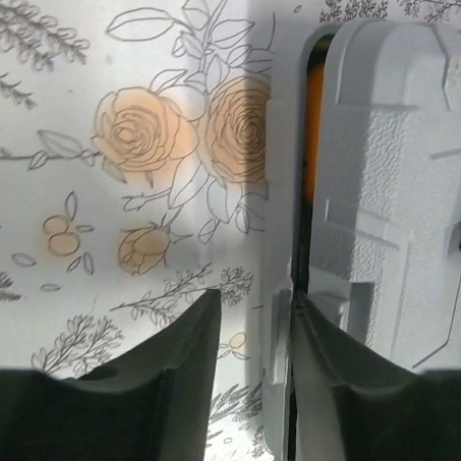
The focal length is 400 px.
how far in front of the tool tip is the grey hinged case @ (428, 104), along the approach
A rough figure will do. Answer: 26 millimetres.
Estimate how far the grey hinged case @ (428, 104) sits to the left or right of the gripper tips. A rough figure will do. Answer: Right 53 millimetres.
